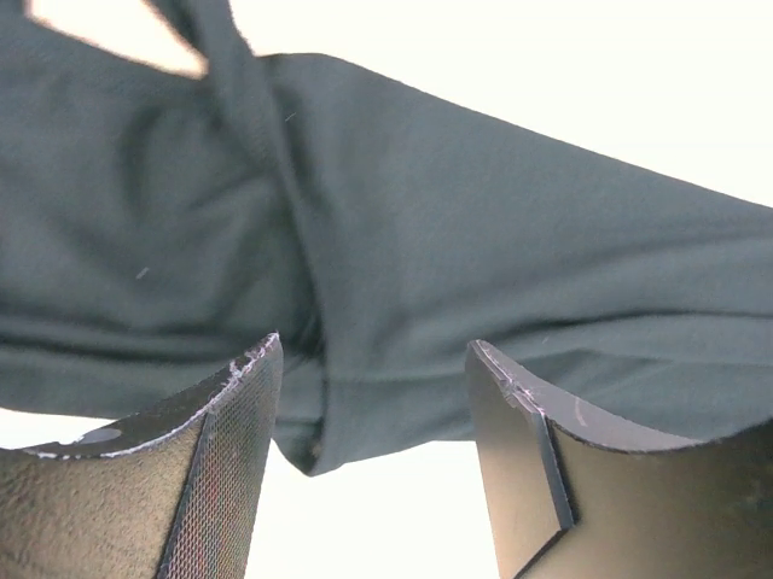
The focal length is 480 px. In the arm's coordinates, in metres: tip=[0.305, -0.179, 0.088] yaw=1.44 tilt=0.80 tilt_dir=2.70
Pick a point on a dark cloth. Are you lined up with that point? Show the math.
Dark cloth: at (483, 241)
Where the gripper would land if lowered straight down: (333, 315)
Offset right in the picture ~ 0.079 m
Offset up in the picture ~ 0.033 m
Picture right, in the arm's axes = (cos(yaw), sin(yaw)) = (cos(1.44), sin(1.44)) = (0.130, 0.991)
Picture up, in the arm's axes = (-sin(yaw), cos(yaw)) = (-0.991, 0.130)
Move = offset right * picture right + offset up * picture up = 0.079 * (0.130, 0.991) + 0.033 * (-0.991, 0.130) = (-0.022, 0.083) m
New position = tip + move = (0.305, -0.179) + (-0.022, 0.083) = (0.283, -0.096) m
Distance to move = sqrt((-0.022)**2 + 0.083**2) = 0.086 m
Lined up (within 0.02 m)? 0.086 >= 0.02, so no
